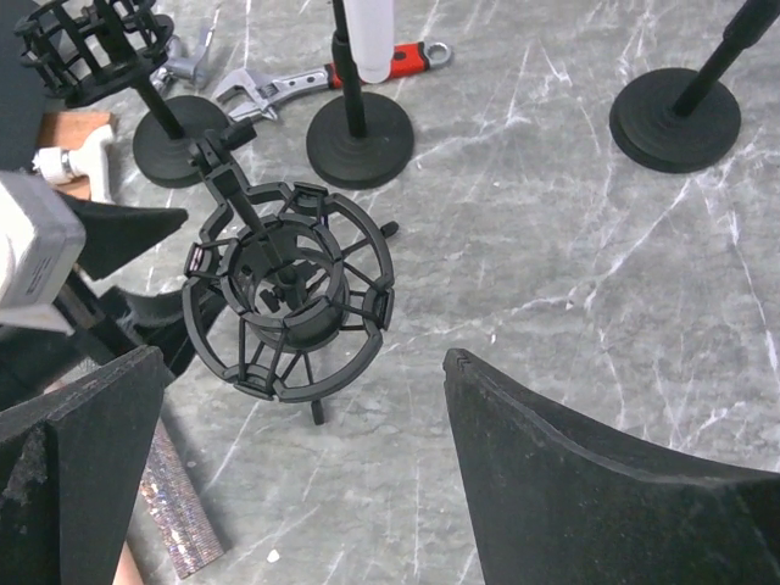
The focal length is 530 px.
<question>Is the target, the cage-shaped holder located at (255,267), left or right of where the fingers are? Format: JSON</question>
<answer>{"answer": "left"}</answer>
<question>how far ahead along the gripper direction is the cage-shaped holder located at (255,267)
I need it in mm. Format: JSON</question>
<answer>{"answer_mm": 80}</answer>
